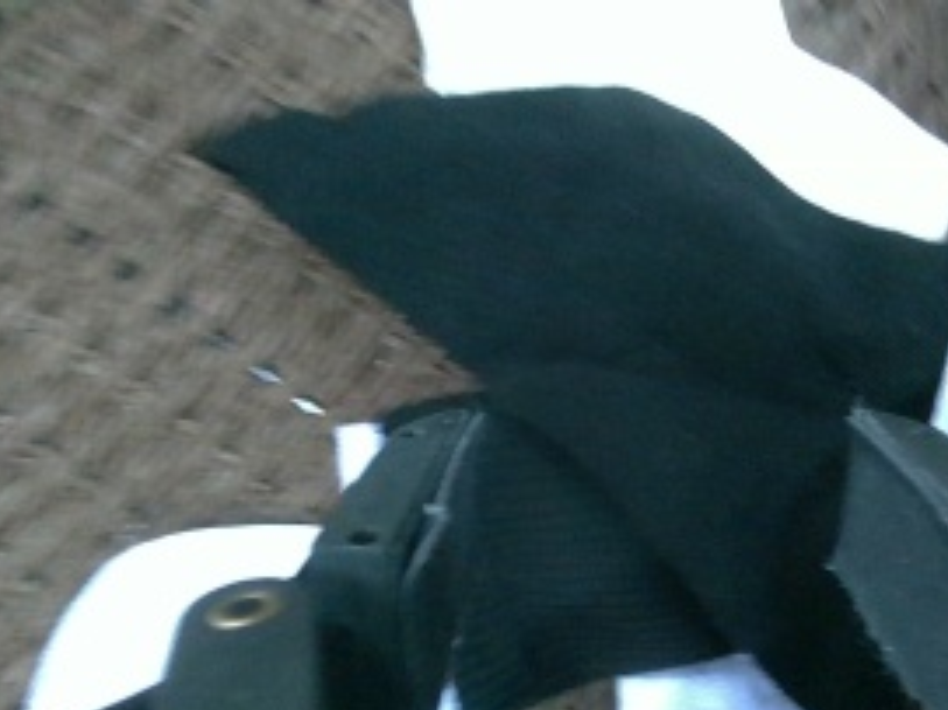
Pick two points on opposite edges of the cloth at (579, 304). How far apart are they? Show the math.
True span ≈ 12.8 cm
Opposite edges: (556, 689), (593, 88)
Apparent span = √((593 - 556)² + (689 - 88)²) = 602 px
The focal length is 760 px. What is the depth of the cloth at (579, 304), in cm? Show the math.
Distance from the camera = focal length × true span / apparent span = 760 × 12.8 / 602 = 16.2 cm
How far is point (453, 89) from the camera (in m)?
0.17
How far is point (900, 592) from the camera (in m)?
0.09
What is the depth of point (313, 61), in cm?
17.0
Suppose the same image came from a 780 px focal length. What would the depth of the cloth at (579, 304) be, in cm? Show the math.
Distance from the camera = focal length × true span / apparent span = 780 × 12.8 / 602 = 16.6 cm
